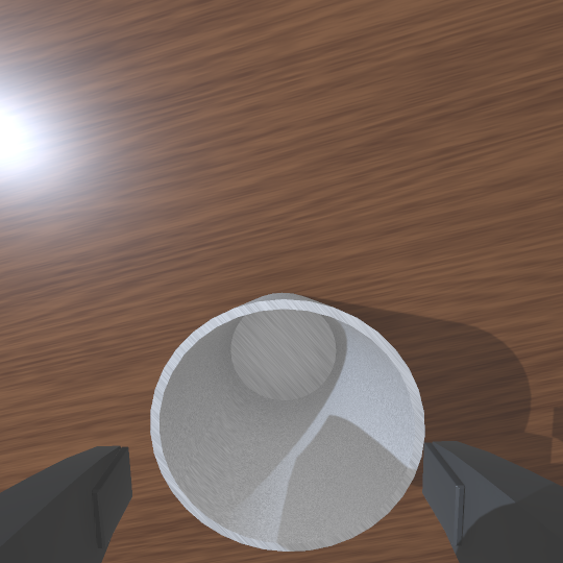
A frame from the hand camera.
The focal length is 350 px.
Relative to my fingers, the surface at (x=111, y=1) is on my left.
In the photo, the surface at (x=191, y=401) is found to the left of the gripper.
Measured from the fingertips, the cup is 0.078 meters away.
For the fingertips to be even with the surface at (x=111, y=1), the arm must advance 0.091 meters.
